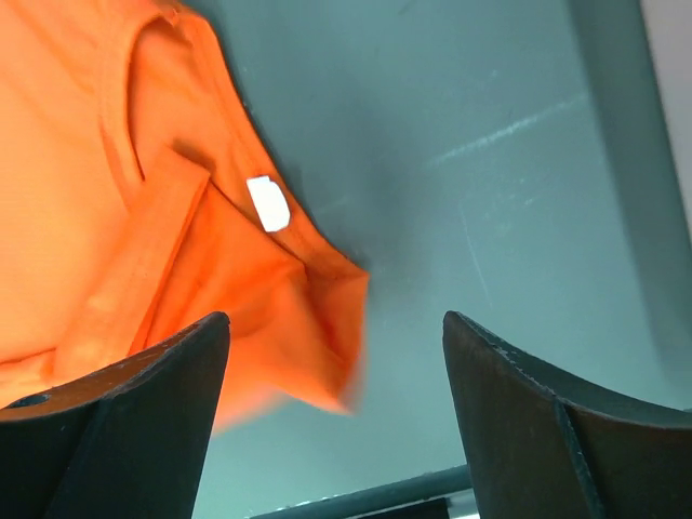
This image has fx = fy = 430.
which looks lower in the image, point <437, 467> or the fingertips point <437, 467>
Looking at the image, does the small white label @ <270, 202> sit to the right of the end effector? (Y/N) N
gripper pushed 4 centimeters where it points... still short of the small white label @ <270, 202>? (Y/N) Y
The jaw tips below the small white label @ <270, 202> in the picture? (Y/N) Y
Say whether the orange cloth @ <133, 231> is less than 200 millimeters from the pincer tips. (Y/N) Y
